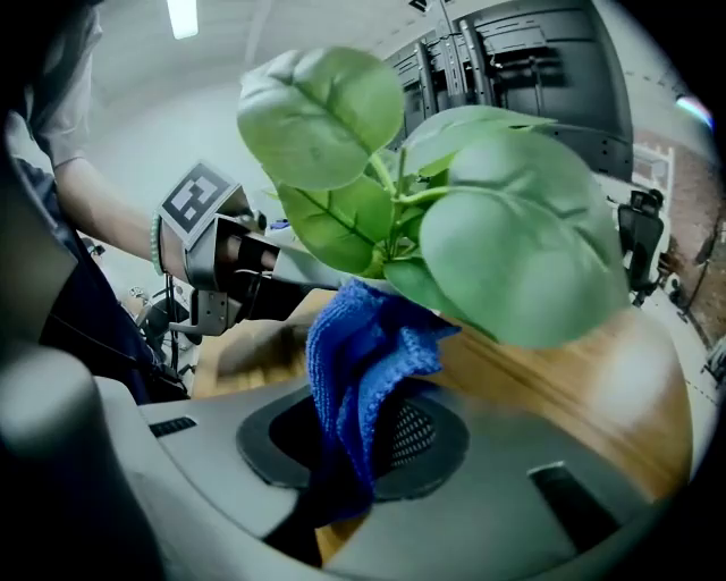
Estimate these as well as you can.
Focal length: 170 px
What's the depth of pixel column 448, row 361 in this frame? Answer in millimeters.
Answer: Approx. 144 mm.
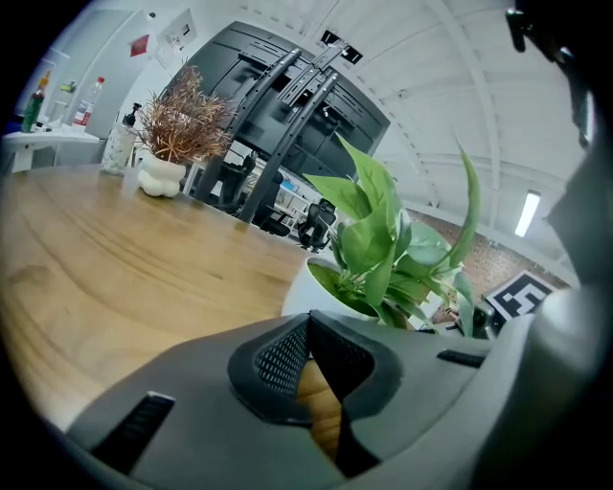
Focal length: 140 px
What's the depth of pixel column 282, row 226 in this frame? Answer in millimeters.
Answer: Approx. 2167 mm.
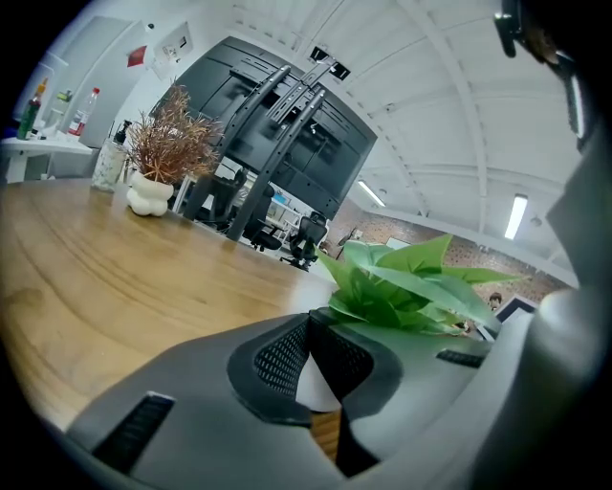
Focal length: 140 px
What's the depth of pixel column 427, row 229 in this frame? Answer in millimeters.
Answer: Approx. 3402 mm.
